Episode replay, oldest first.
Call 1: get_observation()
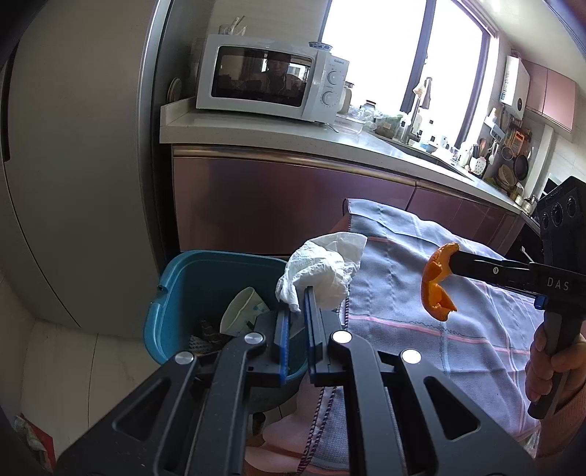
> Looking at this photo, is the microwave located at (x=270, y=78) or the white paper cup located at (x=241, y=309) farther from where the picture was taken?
the microwave
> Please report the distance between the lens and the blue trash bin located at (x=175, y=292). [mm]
275 millimeters
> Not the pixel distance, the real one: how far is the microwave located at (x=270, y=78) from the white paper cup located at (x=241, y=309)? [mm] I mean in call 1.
613 millimeters
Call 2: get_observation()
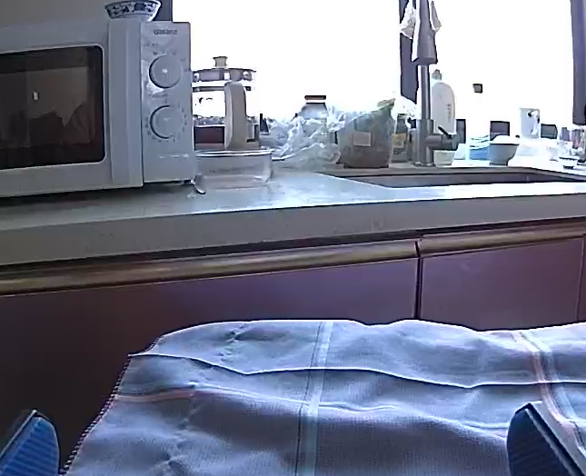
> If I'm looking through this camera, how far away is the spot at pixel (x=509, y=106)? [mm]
1423 millimeters
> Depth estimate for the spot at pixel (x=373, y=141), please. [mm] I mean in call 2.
1195 millimeters
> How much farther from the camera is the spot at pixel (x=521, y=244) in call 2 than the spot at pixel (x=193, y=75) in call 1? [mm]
235 millimeters
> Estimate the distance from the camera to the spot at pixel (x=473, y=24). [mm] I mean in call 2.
1525 millimeters
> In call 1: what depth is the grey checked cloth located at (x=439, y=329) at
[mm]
211 millimeters
